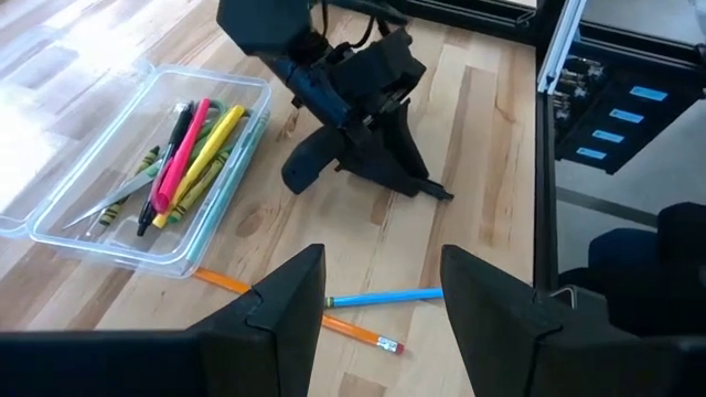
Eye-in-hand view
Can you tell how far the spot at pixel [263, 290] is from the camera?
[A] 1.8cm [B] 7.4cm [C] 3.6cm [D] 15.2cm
B
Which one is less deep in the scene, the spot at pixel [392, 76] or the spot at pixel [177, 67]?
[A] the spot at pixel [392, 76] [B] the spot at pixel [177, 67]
A
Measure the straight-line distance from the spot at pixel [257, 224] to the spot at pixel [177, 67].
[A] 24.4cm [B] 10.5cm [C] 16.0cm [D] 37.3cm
A
